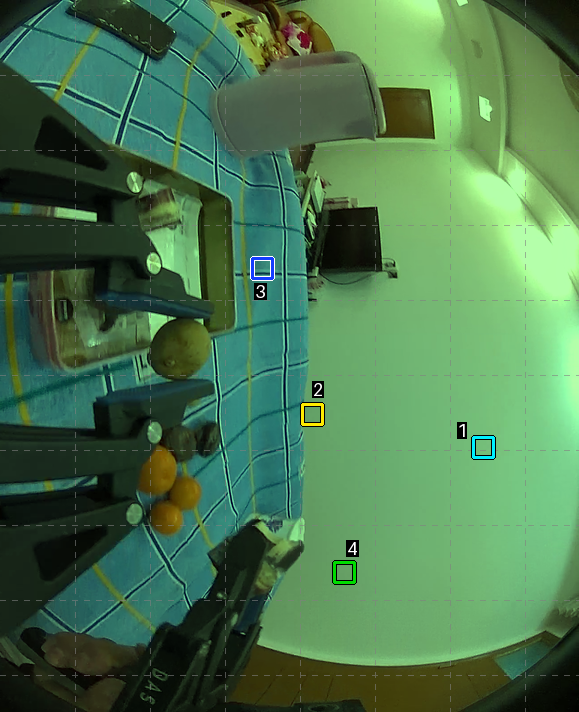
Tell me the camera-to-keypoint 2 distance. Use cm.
It's about 144.4 cm away.
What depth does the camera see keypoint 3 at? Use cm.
Looks like 40.1 cm.
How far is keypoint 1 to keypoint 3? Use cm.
Around 142.4 cm.
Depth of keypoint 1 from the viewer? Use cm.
That's 103.7 cm.
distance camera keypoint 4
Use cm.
Approximately 95.4 cm.
